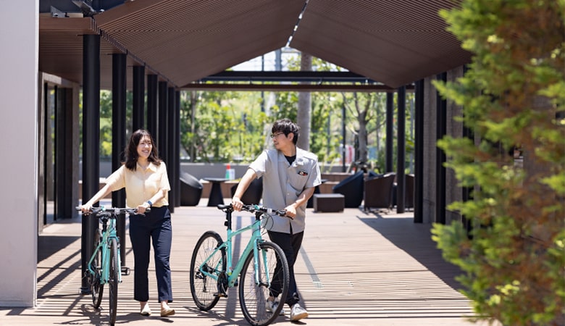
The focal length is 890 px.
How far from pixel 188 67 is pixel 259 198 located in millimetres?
4563

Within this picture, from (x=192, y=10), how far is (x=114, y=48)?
1.09m

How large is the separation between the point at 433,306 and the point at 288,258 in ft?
5.04

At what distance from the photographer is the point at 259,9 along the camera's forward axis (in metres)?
12.4

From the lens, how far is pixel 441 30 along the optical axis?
36.1 ft

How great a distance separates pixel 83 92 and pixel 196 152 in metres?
24.5

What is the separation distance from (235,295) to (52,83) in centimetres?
838

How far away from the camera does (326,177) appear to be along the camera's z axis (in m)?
26.3

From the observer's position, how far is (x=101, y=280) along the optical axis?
6684 millimetres

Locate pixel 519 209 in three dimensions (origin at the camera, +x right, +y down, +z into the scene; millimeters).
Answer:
(810, 160, 3035)

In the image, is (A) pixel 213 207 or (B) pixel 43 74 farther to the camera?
(A) pixel 213 207

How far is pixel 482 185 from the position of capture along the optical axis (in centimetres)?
311

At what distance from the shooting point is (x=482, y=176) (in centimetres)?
301

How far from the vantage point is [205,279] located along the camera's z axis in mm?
7039

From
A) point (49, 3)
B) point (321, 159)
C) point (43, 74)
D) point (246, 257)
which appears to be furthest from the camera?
point (321, 159)

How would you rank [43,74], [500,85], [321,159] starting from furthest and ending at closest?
[321,159], [43,74], [500,85]

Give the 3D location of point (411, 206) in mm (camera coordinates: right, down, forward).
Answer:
(2764, 927, 19109)

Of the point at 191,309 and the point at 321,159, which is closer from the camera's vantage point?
the point at 191,309

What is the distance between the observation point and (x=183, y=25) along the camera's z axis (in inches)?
424

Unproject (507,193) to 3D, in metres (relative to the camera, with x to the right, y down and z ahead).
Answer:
(0.77, 0.11, 3.04)

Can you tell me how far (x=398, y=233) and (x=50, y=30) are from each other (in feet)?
24.6

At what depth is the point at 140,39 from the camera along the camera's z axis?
1007cm

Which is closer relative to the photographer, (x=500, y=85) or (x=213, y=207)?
(x=500, y=85)
